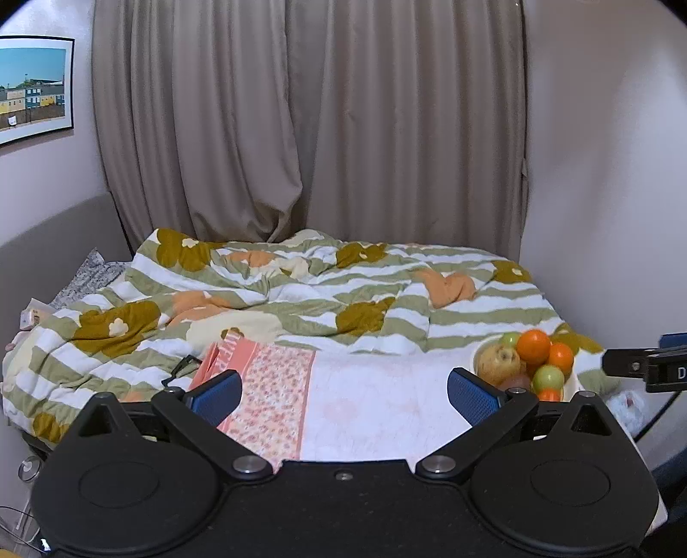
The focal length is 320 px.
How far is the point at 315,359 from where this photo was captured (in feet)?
1.883

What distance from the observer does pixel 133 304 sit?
36.05 inches

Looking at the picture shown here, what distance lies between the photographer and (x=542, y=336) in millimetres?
446

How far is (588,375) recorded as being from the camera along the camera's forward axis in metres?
0.596

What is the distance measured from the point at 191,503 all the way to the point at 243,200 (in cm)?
153.4

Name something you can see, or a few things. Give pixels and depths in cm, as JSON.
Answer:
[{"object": "bowl", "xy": [478, 359], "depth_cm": 49.2}, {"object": "crumpled duvet", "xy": [301, 301], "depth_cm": 104.7}, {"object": "pink flowered cloth", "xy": [275, 386], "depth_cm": 49.1}]

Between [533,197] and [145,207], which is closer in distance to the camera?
[533,197]

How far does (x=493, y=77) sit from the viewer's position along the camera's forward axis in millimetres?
1106

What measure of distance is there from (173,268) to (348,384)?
0.915 m

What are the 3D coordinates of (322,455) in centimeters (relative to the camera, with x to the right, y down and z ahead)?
(-2.9, 20.2, 38.2)

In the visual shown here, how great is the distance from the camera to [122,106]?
3.597 feet

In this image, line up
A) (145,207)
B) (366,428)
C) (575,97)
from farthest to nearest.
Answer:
(145,207)
(575,97)
(366,428)

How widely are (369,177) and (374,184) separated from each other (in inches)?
1.78

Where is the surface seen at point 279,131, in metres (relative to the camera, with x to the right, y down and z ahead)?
(-0.282, -0.728, 1.232)

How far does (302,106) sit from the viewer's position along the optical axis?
1.256 meters

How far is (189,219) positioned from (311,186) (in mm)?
638

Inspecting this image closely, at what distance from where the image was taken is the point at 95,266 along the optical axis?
112.5cm

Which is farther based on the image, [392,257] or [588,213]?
[392,257]
